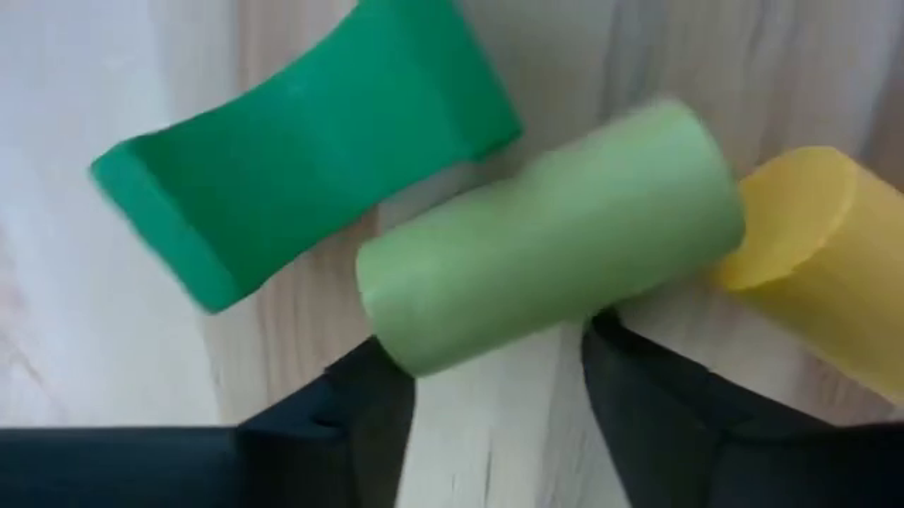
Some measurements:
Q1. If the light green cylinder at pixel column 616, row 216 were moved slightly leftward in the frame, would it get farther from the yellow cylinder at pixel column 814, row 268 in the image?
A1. Yes.

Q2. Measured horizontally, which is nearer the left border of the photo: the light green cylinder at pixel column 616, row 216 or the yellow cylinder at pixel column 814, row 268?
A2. The light green cylinder.

